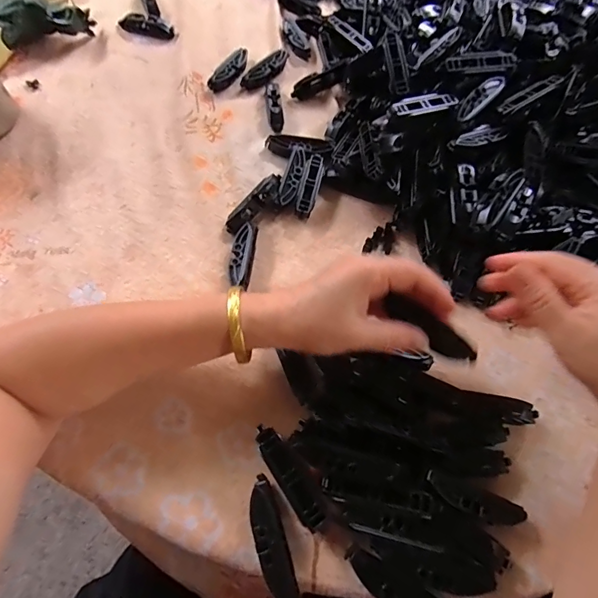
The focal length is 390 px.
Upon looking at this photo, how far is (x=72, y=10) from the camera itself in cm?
49.8

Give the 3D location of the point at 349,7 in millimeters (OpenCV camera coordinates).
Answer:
(72, -413, 551)

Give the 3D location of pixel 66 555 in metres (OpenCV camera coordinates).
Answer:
(-0.524, 0.578, 0.879)

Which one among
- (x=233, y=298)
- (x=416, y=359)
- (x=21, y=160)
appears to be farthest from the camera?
(x=21, y=160)

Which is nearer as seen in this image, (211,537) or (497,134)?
(211,537)

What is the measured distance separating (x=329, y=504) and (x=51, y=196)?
398 millimetres

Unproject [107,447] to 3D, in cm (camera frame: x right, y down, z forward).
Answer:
(-14.6, 11.3, 29.8)

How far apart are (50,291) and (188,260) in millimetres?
125

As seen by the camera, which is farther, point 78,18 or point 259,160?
point 78,18

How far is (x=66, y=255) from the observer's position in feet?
1.218

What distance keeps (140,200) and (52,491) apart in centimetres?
88.0

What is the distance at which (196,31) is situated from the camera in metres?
0.533

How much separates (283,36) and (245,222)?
316 mm

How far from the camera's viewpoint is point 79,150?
0.433 meters

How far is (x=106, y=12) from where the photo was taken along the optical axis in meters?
0.554

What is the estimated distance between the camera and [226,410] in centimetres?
31.7

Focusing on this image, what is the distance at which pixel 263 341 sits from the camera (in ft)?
0.876

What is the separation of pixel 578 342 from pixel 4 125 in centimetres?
58.8

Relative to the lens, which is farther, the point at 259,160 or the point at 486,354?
the point at 259,160

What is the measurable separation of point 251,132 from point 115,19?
0.301 m

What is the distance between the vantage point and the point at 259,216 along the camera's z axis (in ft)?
1.321

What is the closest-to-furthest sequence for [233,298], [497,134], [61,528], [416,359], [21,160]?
[233,298]
[416,359]
[497,134]
[21,160]
[61,528]

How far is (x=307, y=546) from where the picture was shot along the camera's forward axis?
0.275m
